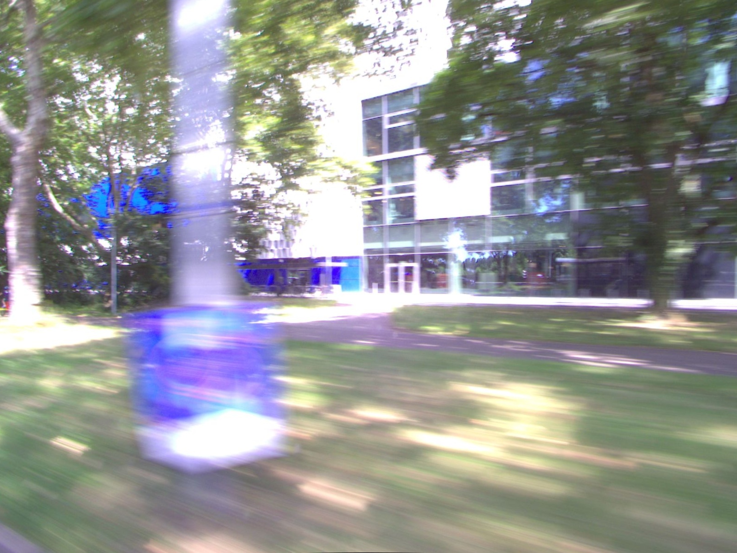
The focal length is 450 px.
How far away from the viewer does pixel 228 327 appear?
100 inches

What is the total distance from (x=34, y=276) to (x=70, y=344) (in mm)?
4103

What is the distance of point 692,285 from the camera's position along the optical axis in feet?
81.8

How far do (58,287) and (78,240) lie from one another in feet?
15.6

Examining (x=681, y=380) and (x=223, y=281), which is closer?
(x=223, y=281)

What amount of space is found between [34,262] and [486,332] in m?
13.2

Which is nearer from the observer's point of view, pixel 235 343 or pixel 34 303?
pixel 235 343

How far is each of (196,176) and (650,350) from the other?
11.0m

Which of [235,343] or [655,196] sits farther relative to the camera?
[655,196]

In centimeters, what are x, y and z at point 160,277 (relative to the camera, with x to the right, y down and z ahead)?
(-1503, 6, 3257)

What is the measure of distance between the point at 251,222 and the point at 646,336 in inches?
750

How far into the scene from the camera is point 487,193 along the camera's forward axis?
3082cm

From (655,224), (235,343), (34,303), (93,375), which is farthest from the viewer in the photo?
(655,224)

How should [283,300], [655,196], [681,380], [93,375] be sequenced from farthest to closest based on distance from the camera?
[283,300]
[655,196]
[681,380]
[93,375]

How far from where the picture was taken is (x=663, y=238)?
52.7 ft

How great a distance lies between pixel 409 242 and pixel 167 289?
26122 millimetres

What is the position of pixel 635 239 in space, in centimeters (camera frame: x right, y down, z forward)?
(974, -129, 1660)

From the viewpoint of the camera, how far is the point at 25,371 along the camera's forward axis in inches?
252

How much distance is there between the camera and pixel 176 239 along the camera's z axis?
74.9ft

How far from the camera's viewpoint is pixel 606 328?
15.1 metres

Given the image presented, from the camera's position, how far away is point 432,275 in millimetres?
49547

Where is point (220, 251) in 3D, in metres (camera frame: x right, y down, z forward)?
(-0.90, -0.15, 2.73)

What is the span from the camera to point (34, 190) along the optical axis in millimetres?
12433
